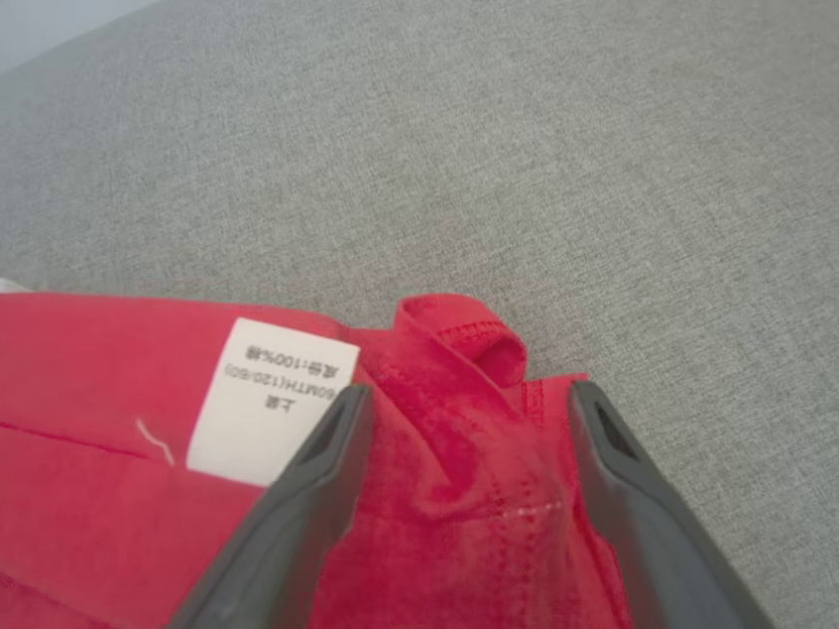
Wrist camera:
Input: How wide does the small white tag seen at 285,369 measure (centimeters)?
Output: 2.2 cm
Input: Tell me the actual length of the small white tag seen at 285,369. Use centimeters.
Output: 3.1 cm
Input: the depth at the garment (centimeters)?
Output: 8.9 cm
